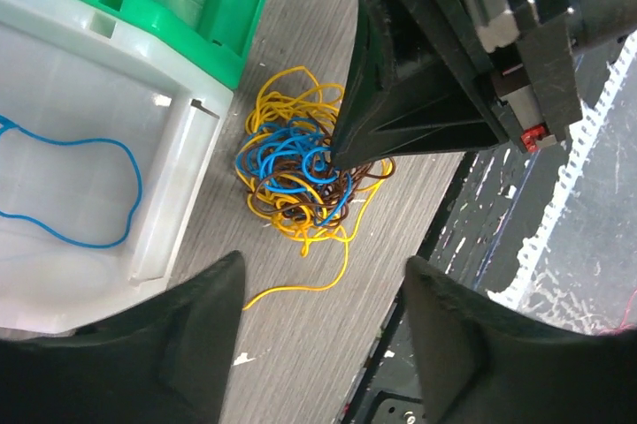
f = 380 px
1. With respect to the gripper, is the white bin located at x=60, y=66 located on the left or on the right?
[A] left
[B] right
[A]
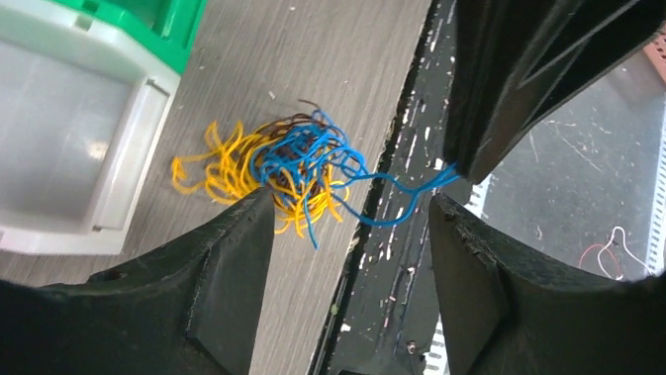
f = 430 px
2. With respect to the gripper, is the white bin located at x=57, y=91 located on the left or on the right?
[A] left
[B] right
[A]
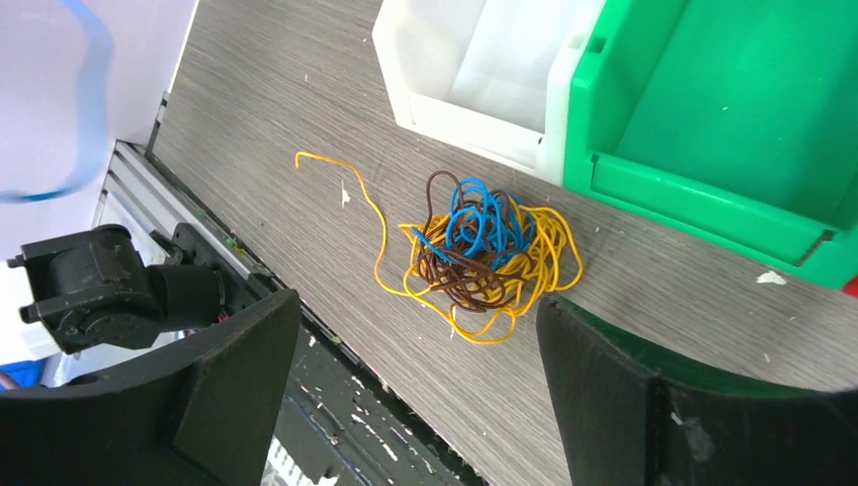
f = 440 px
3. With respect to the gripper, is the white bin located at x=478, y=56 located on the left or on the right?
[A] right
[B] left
[A]
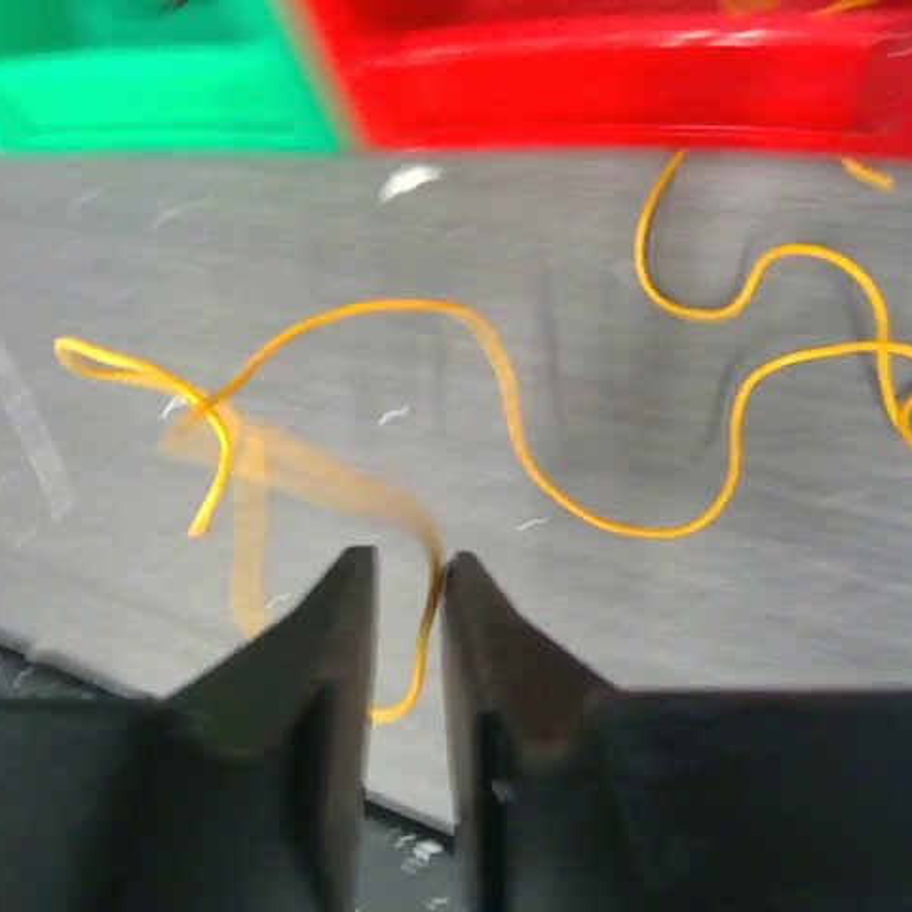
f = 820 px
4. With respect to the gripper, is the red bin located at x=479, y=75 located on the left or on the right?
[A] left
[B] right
[B]
